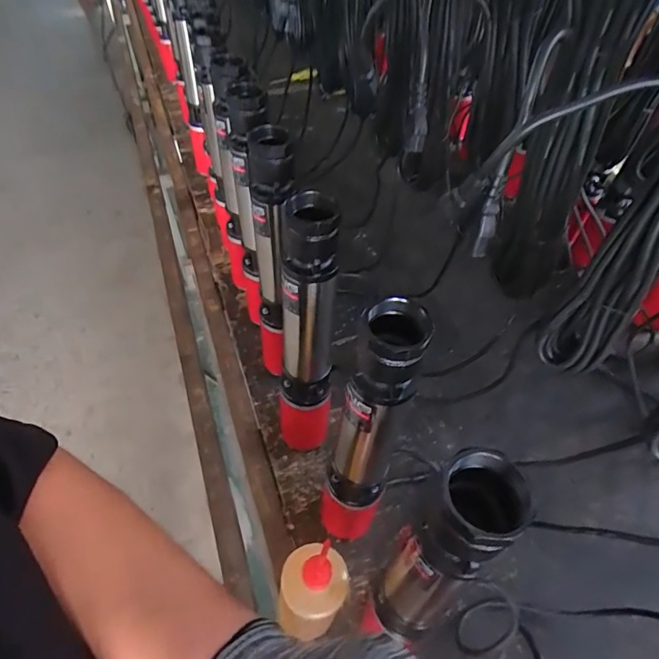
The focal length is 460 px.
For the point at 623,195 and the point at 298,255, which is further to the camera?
the point at 298,255

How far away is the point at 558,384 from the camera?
855 millimetres

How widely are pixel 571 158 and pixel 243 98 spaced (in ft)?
1.342

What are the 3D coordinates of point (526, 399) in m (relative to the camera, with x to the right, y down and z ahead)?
(0.358, 0.128, 0.839)

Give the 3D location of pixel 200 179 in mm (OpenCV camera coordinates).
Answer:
(-349, -406, 1250)

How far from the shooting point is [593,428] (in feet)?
2.518

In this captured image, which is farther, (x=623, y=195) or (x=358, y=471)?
(x=358, y=471)

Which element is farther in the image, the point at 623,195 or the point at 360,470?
the point at 360,470

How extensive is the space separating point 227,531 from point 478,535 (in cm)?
54.4

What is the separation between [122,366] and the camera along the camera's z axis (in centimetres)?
178.4

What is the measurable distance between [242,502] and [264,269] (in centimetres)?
103.1

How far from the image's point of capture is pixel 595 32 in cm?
31.7

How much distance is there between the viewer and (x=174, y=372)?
1777mm

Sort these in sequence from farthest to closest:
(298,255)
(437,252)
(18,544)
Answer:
1. (437,252)
2. (298,255)
3. (18,544)

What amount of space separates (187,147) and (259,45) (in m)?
0.442

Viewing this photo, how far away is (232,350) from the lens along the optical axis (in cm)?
88.5

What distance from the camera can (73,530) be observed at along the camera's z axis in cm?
31.1

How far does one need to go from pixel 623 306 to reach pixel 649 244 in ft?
0.191

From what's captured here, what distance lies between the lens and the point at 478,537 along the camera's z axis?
25.7 cm

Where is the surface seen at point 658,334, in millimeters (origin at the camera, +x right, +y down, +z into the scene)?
(625, 10, 878)

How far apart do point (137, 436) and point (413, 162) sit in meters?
1.525

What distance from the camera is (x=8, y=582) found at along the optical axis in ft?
0.771

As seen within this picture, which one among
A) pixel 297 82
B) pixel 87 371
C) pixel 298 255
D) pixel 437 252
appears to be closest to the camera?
pixel 298 255
